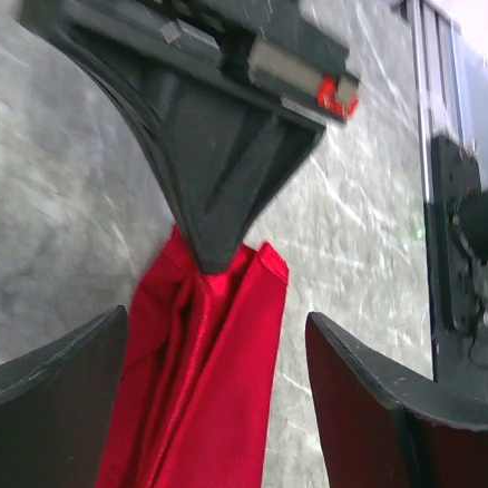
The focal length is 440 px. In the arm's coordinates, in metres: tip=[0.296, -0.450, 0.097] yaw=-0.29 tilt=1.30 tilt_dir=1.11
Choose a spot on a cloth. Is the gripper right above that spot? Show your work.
Cloth: at (183, 457)
Spot straight below the gripper: (144, 351)
Gap right in the picture ~ 0.024 m
Gap up in the picture ~ -0.046 m
Picture right, in the arm's axes = (cos(yaw), sin(yaw)) = (cos(-0.29), sin(-0.29)) = (0.958, -0.286)
Picture up, in the arm's axes = (-sin(yaw), cos(yaw)) = (0.286, 0.958)
Move = gap right * picture right + gap up * picture up = 0.024 * (0.958, -0.286) + (-0.046) * (0.286, 0.958) = (0.010, -0.051) m
Target = tip + move = (0.296, -0.450) + (0.010, -0.051) = (0.306, -0.501) m
Distance to move = sqrt(0.010**2 + (-0.051)**2) = 0.052 m
Lined up (within 0.02 m)? 0.052 >= 0.02, so no
